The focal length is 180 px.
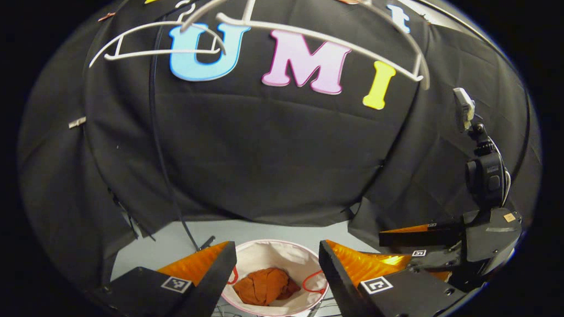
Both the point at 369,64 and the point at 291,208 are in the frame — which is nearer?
the point at 369,64

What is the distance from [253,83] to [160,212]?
108.7 cm

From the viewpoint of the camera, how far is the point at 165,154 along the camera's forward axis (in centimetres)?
73.3

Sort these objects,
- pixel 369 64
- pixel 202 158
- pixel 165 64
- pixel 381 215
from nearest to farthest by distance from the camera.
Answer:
pixel 165 64
pixel 369 64
pixel 202 158
pixel 381 215

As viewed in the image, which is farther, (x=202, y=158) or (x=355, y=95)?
(x=202, y=158)

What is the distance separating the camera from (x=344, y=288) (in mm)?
67

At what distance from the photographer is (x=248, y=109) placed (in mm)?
682

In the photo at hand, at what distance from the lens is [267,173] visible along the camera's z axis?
0.884m

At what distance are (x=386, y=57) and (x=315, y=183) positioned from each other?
0.836m

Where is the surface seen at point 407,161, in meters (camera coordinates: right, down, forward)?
(0.719, 0.012, 0.822)

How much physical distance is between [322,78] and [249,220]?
1.081m

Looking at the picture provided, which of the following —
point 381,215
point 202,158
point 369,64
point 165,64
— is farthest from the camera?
point 381,215

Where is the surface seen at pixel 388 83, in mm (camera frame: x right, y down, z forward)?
(516, -415, 662)

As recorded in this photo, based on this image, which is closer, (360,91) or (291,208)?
(360,91)

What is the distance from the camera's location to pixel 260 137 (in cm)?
76.2

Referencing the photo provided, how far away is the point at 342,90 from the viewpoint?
2.211 ft

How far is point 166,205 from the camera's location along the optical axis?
97.8cm

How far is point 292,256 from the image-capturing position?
463 millimetres

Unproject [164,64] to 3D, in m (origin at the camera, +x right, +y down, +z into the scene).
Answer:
(-0.458, -0.428, 0.478)

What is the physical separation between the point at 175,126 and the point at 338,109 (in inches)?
28.53

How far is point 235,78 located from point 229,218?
1005 millimetres

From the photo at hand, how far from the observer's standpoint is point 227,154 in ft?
2.602

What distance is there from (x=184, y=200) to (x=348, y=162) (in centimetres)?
100.4
